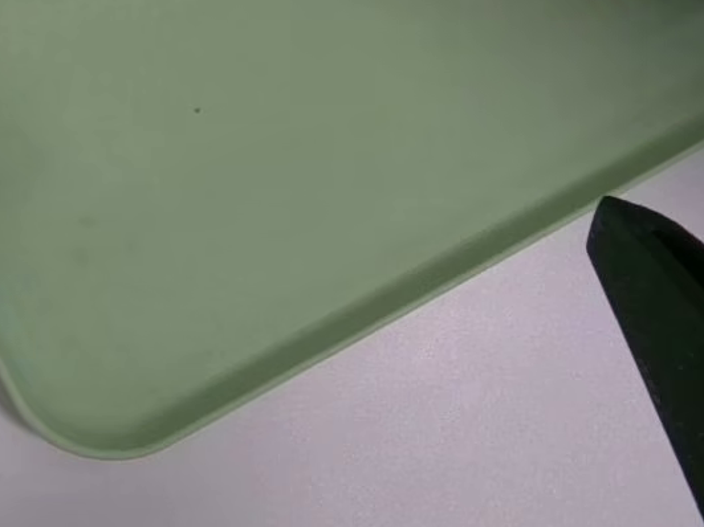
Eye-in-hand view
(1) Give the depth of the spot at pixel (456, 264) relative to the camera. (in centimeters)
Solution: 30.2 cm
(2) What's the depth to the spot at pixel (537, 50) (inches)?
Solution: 12.2 in
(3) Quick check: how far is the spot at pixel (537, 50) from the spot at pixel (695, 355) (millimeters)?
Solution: 223 mm
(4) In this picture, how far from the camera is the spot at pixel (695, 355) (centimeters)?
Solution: 10.6 cm
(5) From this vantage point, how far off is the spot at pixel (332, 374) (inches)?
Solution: 11.4 in
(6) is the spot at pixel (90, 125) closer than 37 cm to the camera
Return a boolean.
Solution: true
